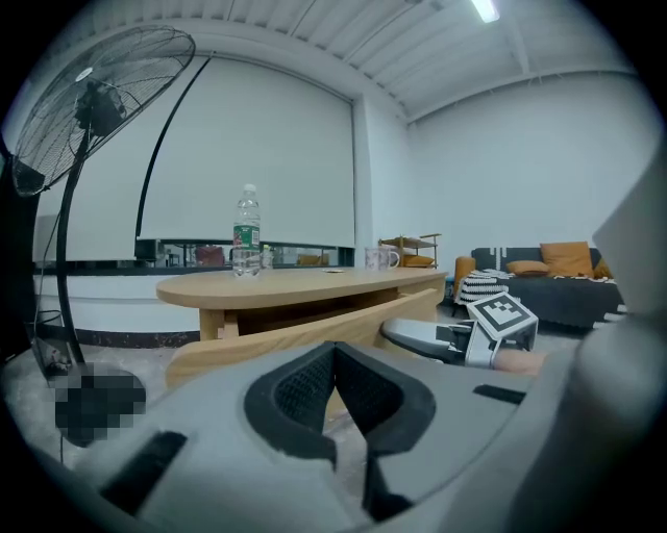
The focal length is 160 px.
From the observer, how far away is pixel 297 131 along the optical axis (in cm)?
116.3

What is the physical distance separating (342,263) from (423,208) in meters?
1.441

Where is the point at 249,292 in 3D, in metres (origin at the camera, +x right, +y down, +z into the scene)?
(-0.106, 0.032, 0.182)

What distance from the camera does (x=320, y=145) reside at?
1.308 m

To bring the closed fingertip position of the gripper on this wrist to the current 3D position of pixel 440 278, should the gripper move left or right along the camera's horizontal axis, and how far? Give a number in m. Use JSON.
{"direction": "right", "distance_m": 0.402}

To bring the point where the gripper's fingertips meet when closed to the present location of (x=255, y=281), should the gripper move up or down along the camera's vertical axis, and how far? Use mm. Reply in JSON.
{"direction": "up", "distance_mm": 25}

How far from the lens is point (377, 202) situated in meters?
1.461

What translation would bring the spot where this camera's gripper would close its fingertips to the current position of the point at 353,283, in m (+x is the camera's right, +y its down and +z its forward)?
(0.024, -0.024, 0.150)

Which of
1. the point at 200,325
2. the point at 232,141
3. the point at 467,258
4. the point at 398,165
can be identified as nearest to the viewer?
the point at 200,325

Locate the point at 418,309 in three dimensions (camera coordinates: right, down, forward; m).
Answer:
(0.145, 0.075, 0.248)

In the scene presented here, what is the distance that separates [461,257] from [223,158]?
2049 mm

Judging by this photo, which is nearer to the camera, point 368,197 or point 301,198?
point 301,198

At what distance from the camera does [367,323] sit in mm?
177

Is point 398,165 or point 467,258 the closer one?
point 467,258

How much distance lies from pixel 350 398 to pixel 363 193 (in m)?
1.664

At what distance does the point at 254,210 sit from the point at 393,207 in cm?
160.4

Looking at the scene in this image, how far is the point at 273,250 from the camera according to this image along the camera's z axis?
1287mm

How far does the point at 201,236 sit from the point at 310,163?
3.492ft

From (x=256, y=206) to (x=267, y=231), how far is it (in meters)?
0.812

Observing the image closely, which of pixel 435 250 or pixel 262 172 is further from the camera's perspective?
pixel 435 250

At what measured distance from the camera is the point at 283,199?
3.783ft

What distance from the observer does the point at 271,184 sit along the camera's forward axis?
1.089 meters

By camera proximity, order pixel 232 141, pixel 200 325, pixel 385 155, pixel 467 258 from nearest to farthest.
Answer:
1. pixel 200 325
2. pixel 232 141
3. pixel 467 258
4. pixel 385 155

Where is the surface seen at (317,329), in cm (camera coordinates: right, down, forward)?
(-1.6, 5.9, 14.0)

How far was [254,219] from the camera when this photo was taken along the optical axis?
1.128ft

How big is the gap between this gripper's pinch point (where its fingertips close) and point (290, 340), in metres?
0.049

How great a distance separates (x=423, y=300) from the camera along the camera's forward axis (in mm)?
257
